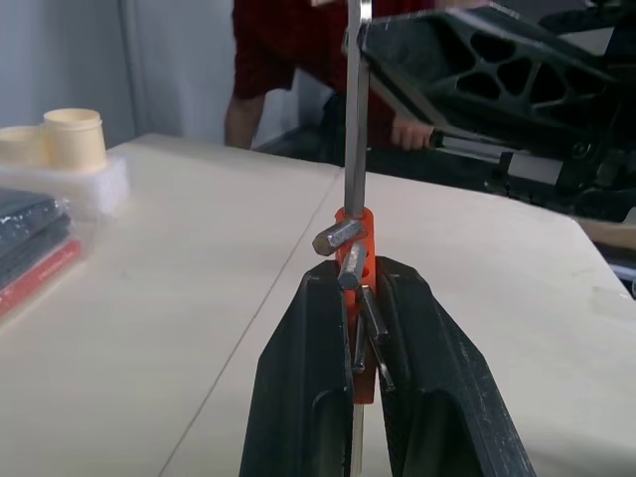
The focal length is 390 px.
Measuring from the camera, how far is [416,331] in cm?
6.9

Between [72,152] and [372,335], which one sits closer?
[372,335]

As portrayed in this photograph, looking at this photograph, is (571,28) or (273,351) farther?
(571,28)

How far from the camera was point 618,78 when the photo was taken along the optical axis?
3.39 inches

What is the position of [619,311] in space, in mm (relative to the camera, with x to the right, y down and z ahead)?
(322, 76, 414)

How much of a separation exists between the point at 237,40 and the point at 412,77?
863 mm

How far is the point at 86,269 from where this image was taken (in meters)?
0.392

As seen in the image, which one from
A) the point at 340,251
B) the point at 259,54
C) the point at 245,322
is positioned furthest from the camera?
the point at 259,54

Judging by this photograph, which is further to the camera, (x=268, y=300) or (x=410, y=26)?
(x=268, y=300)

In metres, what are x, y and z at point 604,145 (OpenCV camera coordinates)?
(0.069, -0.023, 0.093)

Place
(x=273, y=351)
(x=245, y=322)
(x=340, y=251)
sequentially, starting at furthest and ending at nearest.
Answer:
(x=245, y=322) > (x=340, y=251) > (x=273, y=351)

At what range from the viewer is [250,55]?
0.824m

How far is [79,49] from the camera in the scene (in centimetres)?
84.0

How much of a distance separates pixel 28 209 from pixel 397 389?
1.165 feet

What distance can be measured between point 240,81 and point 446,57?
85.4cm

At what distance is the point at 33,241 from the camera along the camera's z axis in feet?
1.055

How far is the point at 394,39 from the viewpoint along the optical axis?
0.245 feet

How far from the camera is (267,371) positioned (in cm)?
6.5

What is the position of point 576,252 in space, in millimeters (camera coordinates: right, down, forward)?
(348, 17, 523)

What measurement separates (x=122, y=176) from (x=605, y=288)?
0.586m

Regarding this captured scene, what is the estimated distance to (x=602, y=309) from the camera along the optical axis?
413 mm

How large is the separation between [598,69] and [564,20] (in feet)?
0.091

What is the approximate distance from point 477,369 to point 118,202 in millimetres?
502
